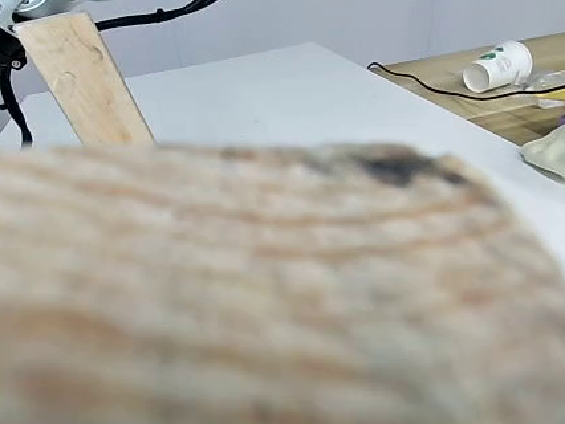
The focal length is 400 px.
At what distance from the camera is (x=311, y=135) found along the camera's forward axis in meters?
0.614

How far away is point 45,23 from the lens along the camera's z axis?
182 millimetres

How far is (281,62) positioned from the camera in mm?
980

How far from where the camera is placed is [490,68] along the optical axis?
0.671 m

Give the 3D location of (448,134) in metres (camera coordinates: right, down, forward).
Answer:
(0.230, -0.109, 0.582)

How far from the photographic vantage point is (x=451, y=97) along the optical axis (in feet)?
2.331

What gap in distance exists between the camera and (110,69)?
0.673 ft

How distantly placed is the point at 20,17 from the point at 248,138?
0.382 meters

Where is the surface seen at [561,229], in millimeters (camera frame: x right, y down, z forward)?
(255, 16, 397)

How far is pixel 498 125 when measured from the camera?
607 millimetres

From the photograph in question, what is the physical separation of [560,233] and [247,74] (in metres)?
0.708

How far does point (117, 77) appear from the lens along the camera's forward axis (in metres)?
0.209

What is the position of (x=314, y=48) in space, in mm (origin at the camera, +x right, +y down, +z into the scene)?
(85, -437, 1065)

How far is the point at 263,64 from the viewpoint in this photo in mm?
984
